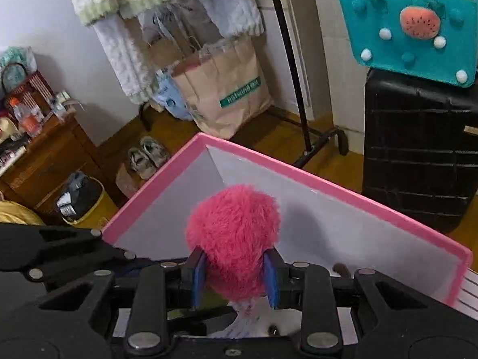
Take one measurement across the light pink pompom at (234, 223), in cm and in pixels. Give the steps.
Physical span ~ 5.3 cm
Endpoints: (217, 291), (244, 185)
Apparent span = sqrt((244 - 217)**2 + (291 - 185)**2) = 109 px
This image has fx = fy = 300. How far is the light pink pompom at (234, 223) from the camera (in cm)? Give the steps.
Distance from the camera = focal length * physical span / apparent span = 300 * 5.3 / 109 = 14.6 cm
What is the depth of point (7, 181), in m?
0.94
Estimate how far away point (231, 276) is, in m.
0.13
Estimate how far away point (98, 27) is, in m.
0.77
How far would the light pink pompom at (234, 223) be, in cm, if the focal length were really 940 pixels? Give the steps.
Distance from the camera = focal length * physical span / apparent span = 940 * 5.3 / 109 = 45.7 cm
